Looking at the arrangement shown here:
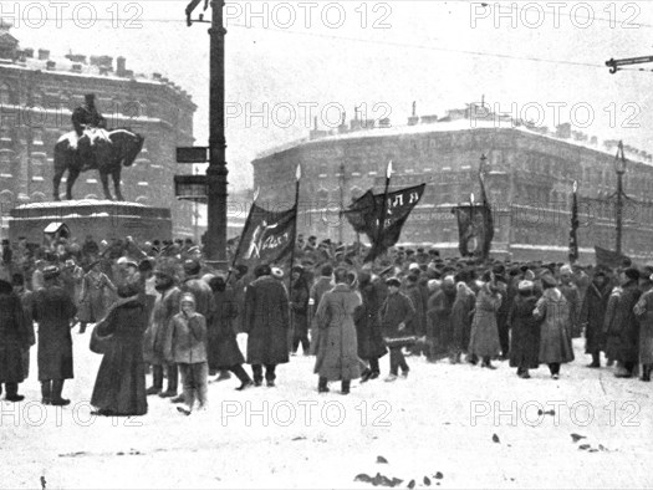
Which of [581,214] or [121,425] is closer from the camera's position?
[121,425]

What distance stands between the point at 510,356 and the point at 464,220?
25.3ft

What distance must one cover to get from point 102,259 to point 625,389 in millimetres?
10099

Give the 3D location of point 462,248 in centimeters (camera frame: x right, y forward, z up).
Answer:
(313, 2004, -7)

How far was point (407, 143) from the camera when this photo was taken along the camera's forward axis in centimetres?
6433

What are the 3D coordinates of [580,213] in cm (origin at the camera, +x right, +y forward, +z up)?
(2054, 6999, 257)

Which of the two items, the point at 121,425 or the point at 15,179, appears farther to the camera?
the point at 15,179

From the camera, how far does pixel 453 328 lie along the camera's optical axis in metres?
14.1

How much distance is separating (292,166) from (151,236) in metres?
43.7

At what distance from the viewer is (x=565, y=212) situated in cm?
6628

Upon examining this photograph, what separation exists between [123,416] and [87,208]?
1655 cm

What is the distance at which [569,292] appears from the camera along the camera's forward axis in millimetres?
16740

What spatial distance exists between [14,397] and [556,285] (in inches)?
309

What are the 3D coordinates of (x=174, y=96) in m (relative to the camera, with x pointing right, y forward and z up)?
(-11.67, 67.11, 11.44)

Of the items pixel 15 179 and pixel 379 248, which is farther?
pixel 15 179

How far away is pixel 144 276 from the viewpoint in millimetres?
11776

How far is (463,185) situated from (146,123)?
77.0ft

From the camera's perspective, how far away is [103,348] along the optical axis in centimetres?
918

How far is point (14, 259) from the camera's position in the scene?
62.0ft

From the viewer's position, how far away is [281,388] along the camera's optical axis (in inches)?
437

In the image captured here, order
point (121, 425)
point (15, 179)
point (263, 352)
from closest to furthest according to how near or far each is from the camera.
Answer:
point (121, 425)
point (263, 352)
point (15, 179)

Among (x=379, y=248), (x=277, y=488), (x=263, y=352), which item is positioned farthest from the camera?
(x=379, y=248)

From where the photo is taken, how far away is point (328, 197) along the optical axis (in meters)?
66.2
